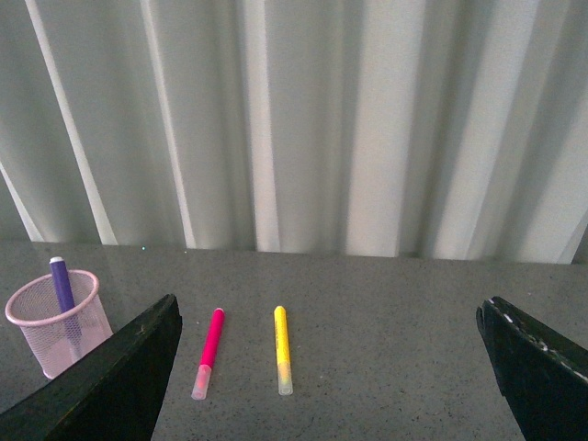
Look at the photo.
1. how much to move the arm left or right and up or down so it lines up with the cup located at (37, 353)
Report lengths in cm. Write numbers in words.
Left: twenty-nine centimetres, down: twenty-five centimetres
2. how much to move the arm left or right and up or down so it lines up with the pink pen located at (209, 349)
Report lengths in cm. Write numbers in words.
Left: eleven centimetres, down: twenty-nine centimetres
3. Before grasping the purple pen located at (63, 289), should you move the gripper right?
No
